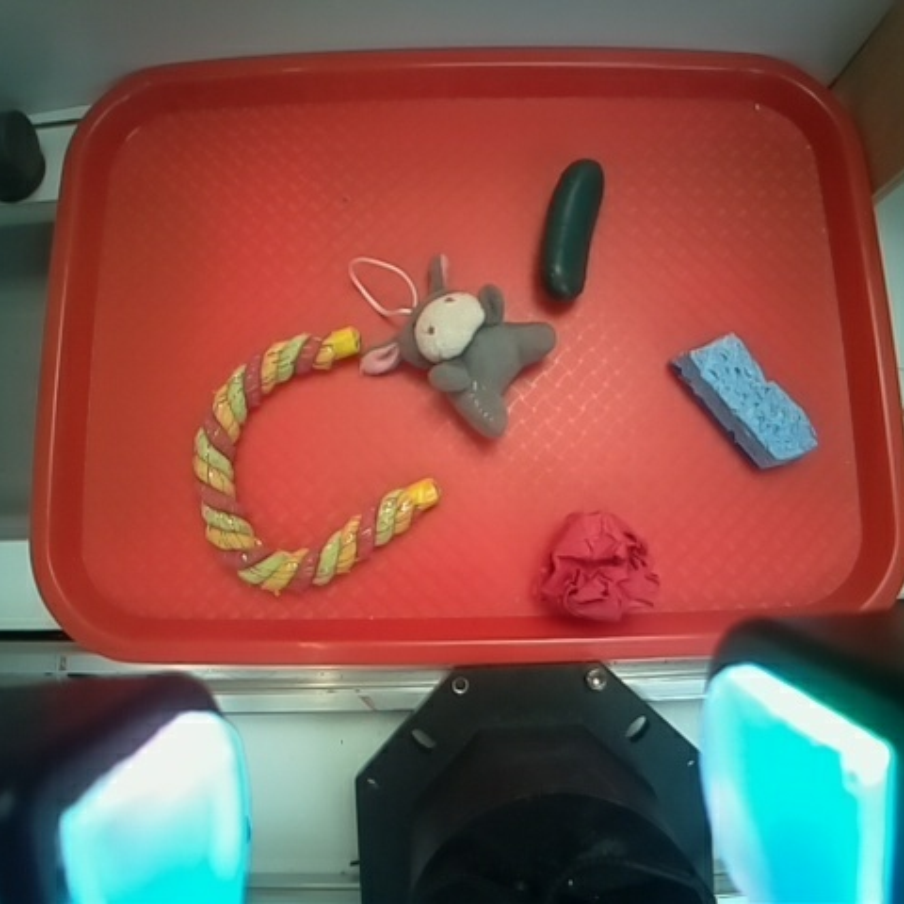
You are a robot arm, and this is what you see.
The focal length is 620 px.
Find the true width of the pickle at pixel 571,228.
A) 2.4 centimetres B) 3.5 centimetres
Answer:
A
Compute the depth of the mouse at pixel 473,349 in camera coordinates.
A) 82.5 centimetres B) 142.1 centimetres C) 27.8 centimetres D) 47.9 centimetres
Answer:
C
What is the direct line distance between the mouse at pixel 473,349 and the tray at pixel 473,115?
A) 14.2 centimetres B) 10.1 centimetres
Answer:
A
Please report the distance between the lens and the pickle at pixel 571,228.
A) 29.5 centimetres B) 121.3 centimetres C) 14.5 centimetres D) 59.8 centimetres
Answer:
A
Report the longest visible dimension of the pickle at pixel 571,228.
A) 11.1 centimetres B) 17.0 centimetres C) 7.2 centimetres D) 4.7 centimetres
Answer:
C
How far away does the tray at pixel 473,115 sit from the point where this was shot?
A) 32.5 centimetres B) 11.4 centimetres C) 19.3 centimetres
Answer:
A
